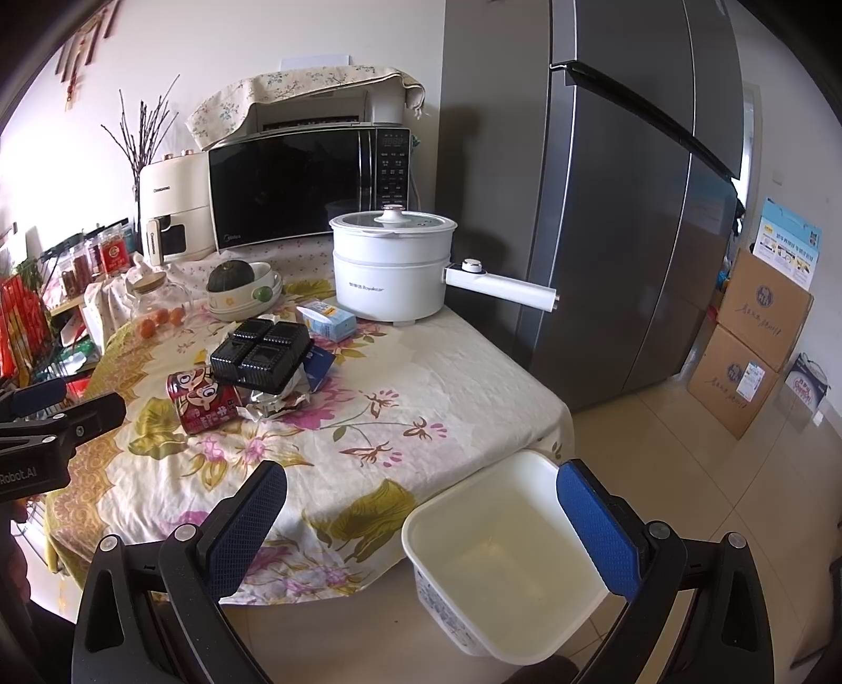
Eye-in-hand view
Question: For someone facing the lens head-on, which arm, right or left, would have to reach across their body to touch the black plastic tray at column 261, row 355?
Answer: left

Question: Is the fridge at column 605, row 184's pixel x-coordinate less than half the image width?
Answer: no

